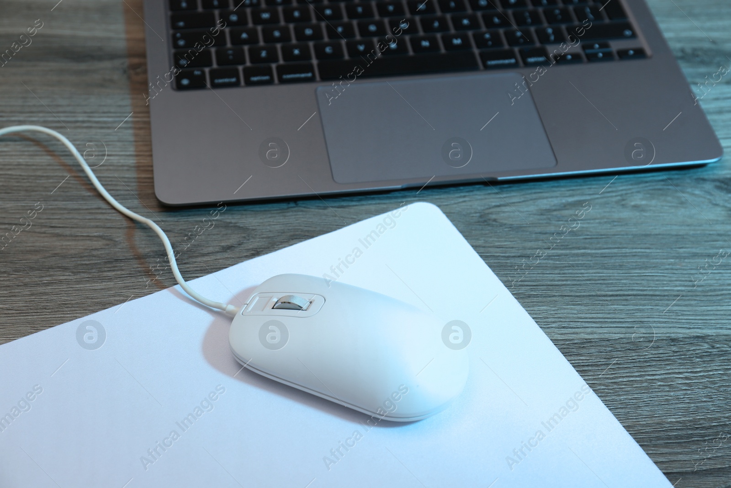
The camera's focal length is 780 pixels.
* **the laptop trackpad near column 433, row 128 size along longest axis:** 120 mm
* **estimated width of the computer mouse near column 349, row 347:** 51 mm
* **real length of the computer mouse near column 349, row 347:** 103 mm
* **physical length of the black key near column 400, row 64:** 91 mm
* **the computer mouse near column 349, row 347 z distance from camera:** 335 mm
* **estimated depth of the laptop trackpad near column 433, row 128:** 431 mm
